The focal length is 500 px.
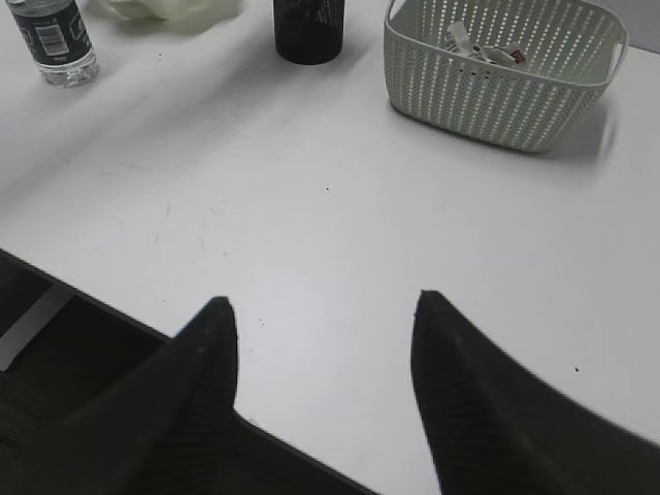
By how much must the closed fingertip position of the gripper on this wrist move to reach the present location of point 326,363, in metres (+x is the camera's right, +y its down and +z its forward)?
(-0.004, 0.067, 0.228)

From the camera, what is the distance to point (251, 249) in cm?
40.7

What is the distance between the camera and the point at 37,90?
52.4cm

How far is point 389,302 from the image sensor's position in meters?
0.379

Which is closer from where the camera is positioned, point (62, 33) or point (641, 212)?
point (641, 212)

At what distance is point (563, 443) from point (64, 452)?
6.3 centimetres

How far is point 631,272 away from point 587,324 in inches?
2.64

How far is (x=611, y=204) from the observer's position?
1.464 feet

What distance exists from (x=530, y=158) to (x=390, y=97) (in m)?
0.148

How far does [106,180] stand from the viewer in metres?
0.450

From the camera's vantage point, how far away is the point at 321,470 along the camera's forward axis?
320mm

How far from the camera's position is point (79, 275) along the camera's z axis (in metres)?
0.389

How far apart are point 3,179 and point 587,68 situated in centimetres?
55.4

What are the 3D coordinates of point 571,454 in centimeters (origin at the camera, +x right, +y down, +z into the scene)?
(2.9, 2.8, 6.2)

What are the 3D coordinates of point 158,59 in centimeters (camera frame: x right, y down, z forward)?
(-19.3, -18.7, 56.3)

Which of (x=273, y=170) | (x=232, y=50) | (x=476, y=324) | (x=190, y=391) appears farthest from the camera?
(x=232, y=50)

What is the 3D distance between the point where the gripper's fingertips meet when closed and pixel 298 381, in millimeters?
234

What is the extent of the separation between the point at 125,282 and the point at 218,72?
270 millimetres

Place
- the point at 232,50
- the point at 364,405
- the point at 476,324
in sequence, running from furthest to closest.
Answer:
the point at 232,50 → the point at 476,324 → the point at 364,405

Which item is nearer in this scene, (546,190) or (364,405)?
(364,405)

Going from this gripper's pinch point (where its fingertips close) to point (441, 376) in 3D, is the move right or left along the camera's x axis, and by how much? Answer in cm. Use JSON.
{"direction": "right", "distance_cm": 2.2}

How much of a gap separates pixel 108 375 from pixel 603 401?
99.5 cm

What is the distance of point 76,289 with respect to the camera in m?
0.383

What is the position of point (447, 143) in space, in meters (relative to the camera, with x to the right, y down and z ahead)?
(0.110, -0.082, 0.491)

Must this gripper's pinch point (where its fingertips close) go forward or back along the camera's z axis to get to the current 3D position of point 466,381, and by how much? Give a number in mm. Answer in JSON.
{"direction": "back", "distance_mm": 35}

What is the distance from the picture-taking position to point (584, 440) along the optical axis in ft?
0.215

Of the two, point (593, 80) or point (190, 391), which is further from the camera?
point (593, 80)
